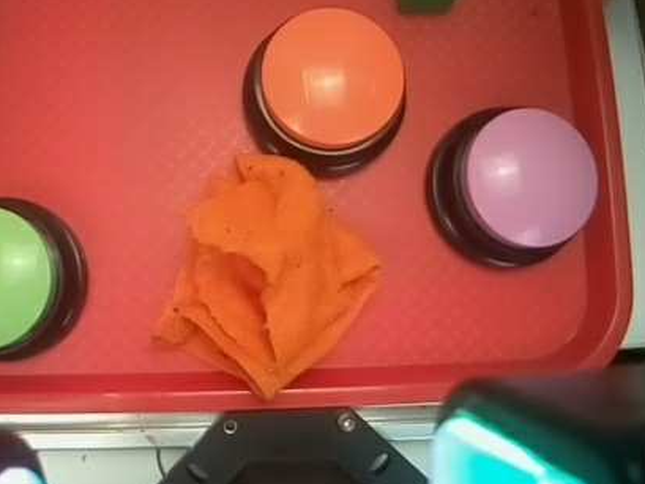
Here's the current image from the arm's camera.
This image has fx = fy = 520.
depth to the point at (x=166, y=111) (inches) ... 11.1
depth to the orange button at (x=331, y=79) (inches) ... 10.1
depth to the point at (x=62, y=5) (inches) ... 10.9
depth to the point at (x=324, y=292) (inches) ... 9.9
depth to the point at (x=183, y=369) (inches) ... 10.5
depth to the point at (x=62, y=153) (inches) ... 10.6
